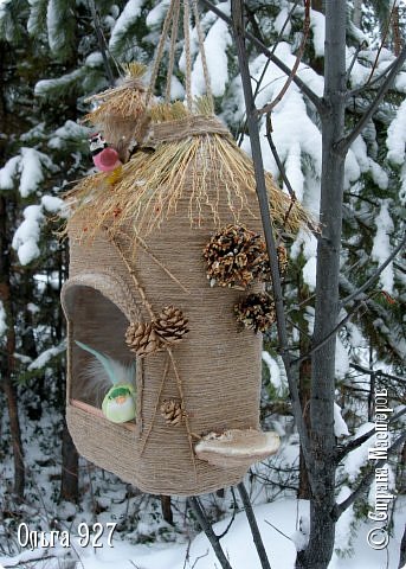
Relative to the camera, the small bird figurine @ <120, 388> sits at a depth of 83 cm.
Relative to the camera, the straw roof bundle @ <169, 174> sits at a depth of 77 cm.
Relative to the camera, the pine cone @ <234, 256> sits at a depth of 74 cm.
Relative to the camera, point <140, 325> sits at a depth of 76 cm.
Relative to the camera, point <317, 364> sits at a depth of 78 cm.
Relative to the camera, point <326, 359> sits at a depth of 78 cm.
